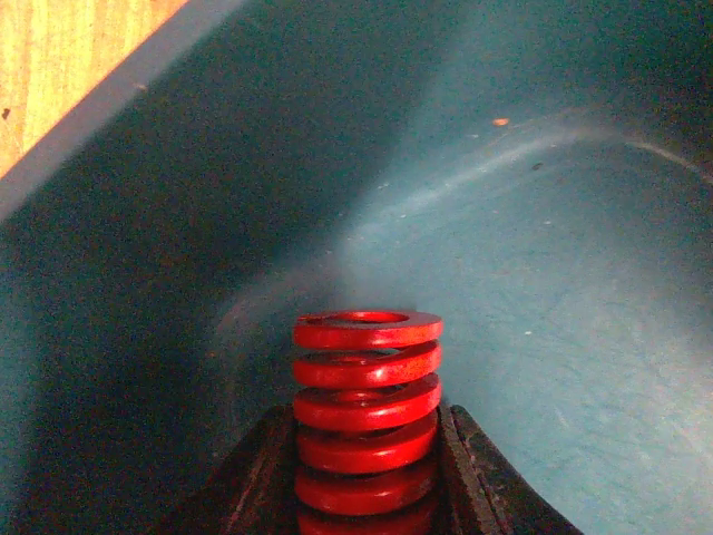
- Estimate the true distance between the surface at (427, 322) and the surface at (530, 98). Reply in plain English.
- Just about 4.8 cm.
- Estimate the true distance between the large red spring at (365, 418) and the surface at (392, 409). Reply in plain English.
- Just about 0.5 cm.
- Estimate the true distance between the surface at (651, 319) and the surface at (471, 20). Reply in plain English.
- Just about 6.6 cm.
- Estimate the true distance between the surface at (1, 317) and the surface at (313, 269). Reply in plain English.
- Just about 5.9 cm.
- Work out which of the surface at (313, 269) and the large red spring at (365, 418) is closer to the camera. Reply in plain English.
- Pretty sure it's the large red spring at (365, 418).
- What's the camera depth reading for the surface at (1, 317)? Reply in plain English.
- About 6.7 cm.
- How far back from the lens is the surface at (471, 20)? Reply in plain English.
- Approximately 6.3 cm.
